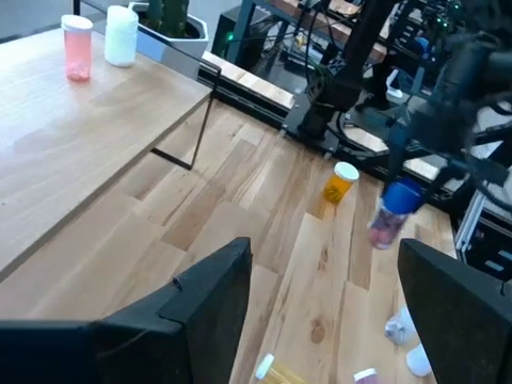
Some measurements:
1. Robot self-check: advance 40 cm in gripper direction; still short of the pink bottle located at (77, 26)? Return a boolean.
False
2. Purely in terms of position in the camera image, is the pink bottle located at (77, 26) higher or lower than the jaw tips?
In the camera image, the pink bottle located at (77, 26) appears higher than the jaw tips.
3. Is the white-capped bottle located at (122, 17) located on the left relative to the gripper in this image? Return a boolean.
True
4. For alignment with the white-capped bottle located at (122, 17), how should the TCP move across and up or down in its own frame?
Move 21.7 cm left and 11.3 cm up.
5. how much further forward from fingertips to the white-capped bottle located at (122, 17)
34.3 cm along the approach axis.
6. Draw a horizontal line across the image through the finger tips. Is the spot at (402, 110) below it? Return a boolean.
False.
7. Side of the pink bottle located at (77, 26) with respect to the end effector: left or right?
From what I can see, left.
